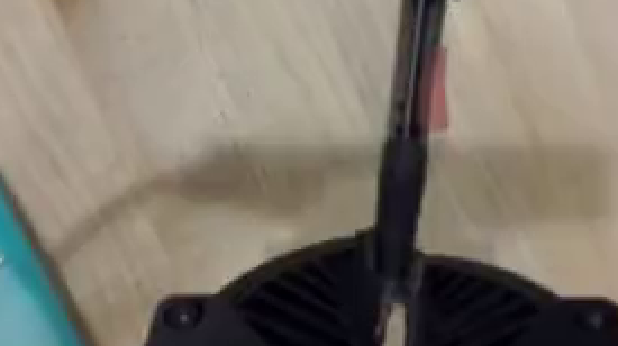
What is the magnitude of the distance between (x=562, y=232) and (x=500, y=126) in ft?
0.166

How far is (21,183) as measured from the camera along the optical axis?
1.040ft

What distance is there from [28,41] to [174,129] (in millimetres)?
61

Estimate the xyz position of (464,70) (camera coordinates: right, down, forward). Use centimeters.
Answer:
(6.1, -4.0, 32.1)

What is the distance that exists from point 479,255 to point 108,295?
14.5 centimetres

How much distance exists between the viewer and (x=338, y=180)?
1.054 ft

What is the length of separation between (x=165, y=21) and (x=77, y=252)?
0.093m

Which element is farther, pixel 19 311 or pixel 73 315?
pixel 73 315

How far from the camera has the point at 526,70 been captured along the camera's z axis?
0.322 meters

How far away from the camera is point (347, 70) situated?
0.319 metres

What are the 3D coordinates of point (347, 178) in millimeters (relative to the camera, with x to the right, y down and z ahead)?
(15, 2, 321)

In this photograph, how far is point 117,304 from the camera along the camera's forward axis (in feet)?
1.050

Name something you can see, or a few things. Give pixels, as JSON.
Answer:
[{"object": "pen", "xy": [423, 48]}]

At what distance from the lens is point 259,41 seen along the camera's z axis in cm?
31.8

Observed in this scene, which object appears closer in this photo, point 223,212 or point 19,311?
point 19,311

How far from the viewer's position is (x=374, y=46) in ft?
1.047

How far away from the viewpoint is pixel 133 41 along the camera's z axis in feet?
1.037
